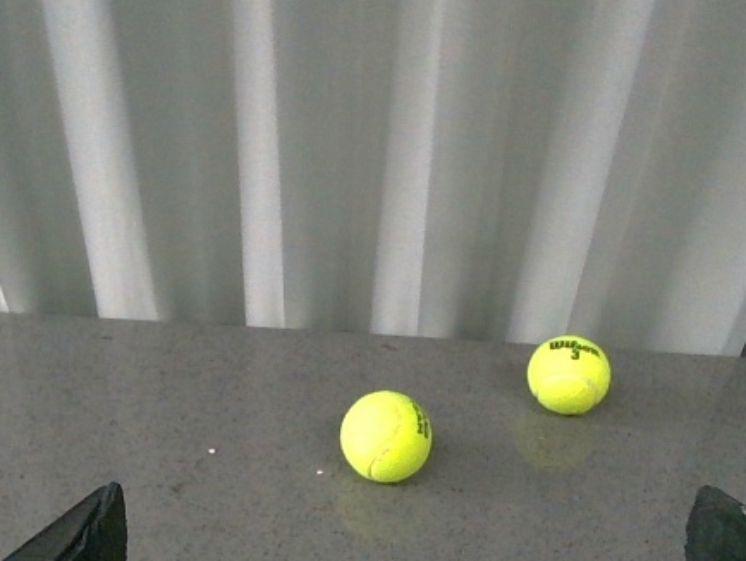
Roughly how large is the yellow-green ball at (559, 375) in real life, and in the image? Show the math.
Real size ~ 6.6 cm
Edges: (528, 375), (609, 375)
Size in pixels = 609 - 528 = 81 px
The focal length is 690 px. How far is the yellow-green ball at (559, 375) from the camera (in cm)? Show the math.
Distance from the camera = focal length * real size / size in pixels = 690 * 6.6 / 81 = 56.2 cm
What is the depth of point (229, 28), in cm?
56.3
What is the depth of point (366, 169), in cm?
63.6
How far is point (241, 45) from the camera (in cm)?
56.2
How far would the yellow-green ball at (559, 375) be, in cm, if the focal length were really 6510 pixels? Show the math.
Distance from the camera = focal length * real size / size in pixels = 6510 * 6.6 / 81 = 530.4 cm
